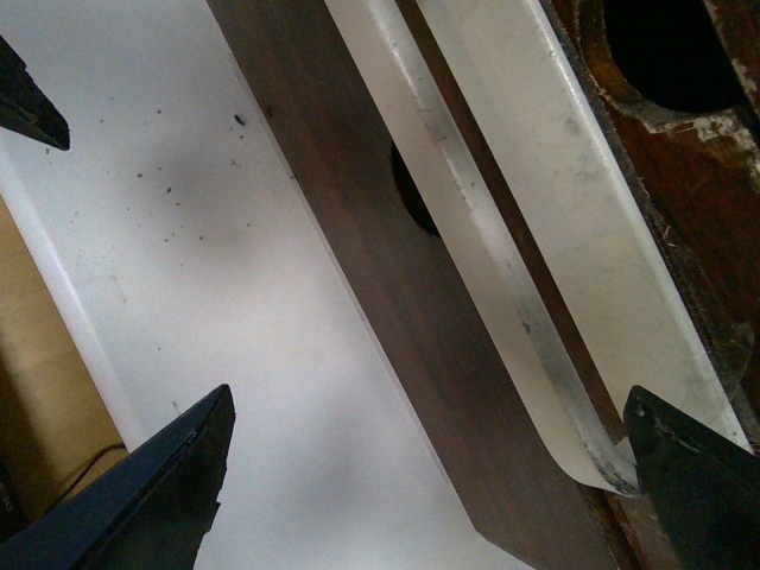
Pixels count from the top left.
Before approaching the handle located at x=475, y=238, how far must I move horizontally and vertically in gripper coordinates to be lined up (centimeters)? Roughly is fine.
1 cm right, then 3 cm up.
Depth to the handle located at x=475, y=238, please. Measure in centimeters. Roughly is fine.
10 cm.
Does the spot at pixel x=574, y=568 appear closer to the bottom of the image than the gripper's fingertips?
Yes.
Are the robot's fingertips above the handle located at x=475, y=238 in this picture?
No.
